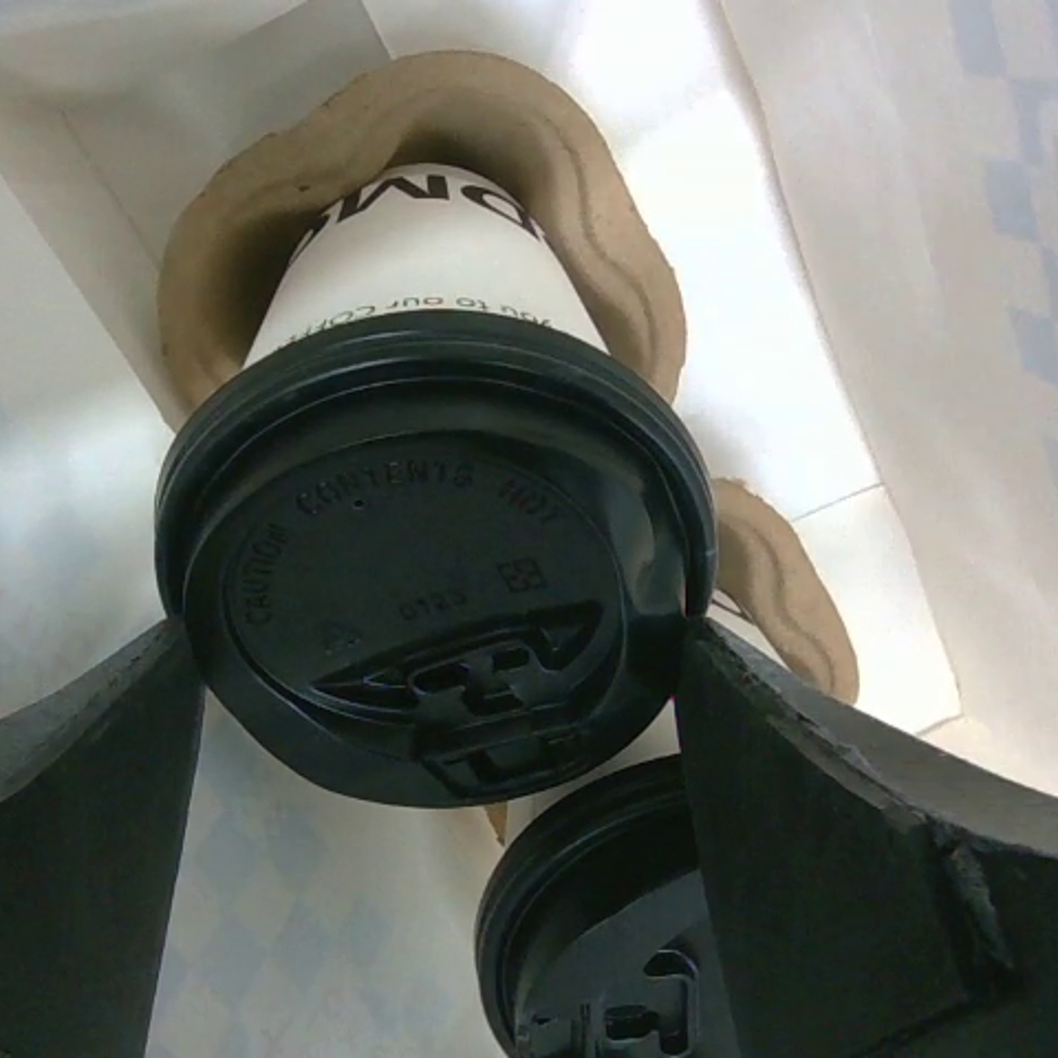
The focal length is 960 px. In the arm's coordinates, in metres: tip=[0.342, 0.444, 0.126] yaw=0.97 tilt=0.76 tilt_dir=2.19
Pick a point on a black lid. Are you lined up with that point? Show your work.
Black lid: at (437, 501)
Going straight down, the gripper lands at: (439, 639)
Gap right in the image ~ -0.004 m
Gap up in the image ~ 0.023 m
Image right, in the arm's axes = (cos(yaw), sin(yaw)) = (cos(0.97), sin(0.97)) = (0.565, 0.825)
Image up, in the arm's axes = (-sin(yaw), cos(yaw)) = (-0.825, 0.565)
Move = gap right * image right + gap up * image up = -0.004 * (0.565, 0.825) + 0.023 * (-0.825, 0.565) = (-0.021, 0.010) m
New position = tip + move = (0.342, 0.444) + (-0.021, 0.010) = (0.321, 0.454) m
Length of the move = sqrt((-0.021)**2 + 0.010**2) = 0.023 m
Lined up (within 0.02 m)? 0.023 >= 0.02, so no
